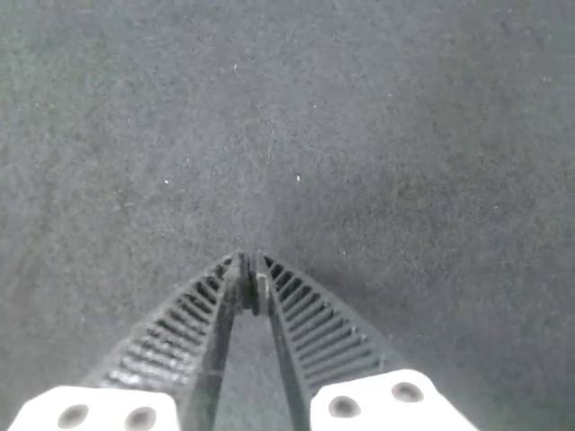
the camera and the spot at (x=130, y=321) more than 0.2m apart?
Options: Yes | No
No
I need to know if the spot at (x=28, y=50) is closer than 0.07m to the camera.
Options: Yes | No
No
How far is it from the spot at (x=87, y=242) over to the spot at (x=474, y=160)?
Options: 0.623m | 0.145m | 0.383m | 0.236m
0.145m
